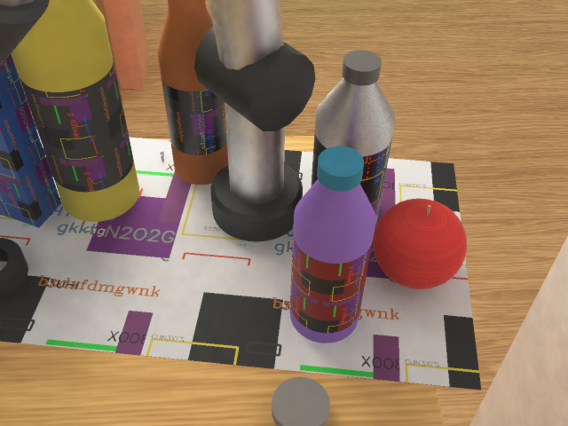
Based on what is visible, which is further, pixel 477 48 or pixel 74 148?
pixel 477 48

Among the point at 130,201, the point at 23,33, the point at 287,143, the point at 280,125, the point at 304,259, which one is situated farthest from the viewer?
the point at 287,143

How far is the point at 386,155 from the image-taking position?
540 mm

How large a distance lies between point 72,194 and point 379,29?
211.1 cm

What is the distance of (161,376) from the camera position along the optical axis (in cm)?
49.6

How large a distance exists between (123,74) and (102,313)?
1742 millimetres

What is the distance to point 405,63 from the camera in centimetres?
233.0

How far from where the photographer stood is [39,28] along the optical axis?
0.47 meters

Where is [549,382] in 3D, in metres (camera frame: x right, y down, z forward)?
(0.394, 0.252, 0.938)

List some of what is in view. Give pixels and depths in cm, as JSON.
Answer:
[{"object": "cap", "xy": [300, 403], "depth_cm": 47.0}]

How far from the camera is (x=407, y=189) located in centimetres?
64.5

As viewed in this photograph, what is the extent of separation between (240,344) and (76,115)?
23.0 cm

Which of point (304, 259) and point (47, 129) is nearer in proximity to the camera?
point (304, 259)

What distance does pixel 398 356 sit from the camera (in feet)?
1.68

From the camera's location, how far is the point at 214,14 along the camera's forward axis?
0.45 m

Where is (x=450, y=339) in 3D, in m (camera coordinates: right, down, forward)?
(0.138, 0.105, 0.523)

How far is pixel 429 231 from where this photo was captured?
51.1 centimetres

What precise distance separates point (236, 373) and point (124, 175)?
216 mm
